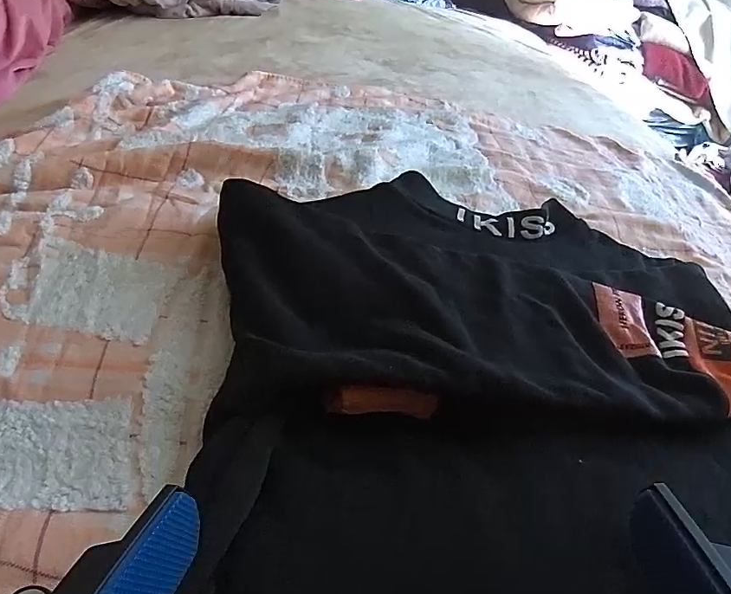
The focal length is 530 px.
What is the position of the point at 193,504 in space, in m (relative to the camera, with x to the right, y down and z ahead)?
(-0.039, 0.045, 0.107)

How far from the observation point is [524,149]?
0.606 m

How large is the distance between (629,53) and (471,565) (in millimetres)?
1779

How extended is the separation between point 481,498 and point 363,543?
0.056 m

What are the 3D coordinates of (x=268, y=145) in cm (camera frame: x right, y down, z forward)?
(-8.2, -12.8, 43.5)

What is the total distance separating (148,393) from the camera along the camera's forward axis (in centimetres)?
23.4

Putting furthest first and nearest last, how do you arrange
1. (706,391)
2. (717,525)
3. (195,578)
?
1. (706,391)
2. (717,525)
3. (195,578)

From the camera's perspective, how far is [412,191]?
0.385 m

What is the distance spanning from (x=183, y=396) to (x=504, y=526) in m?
0.154

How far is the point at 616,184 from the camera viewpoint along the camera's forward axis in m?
0.572

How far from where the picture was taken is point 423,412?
23.7 centimetres

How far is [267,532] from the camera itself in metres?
0.172

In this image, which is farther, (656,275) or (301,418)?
(656,275)

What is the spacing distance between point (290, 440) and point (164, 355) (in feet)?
0.285

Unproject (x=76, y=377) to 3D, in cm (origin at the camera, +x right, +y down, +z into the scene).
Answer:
(-14.2, 3.6, 23.2)

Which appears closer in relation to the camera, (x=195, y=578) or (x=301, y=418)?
(x=195, y=578)

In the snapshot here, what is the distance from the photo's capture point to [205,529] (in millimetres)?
163

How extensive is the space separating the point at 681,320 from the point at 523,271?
0.402 feet

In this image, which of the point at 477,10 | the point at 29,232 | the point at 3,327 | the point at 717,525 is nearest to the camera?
the point at 717,525

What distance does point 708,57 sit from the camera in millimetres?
1438

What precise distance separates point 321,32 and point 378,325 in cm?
88.3

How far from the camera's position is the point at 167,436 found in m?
0.218

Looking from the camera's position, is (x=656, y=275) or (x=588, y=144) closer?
(x=656, y=275)
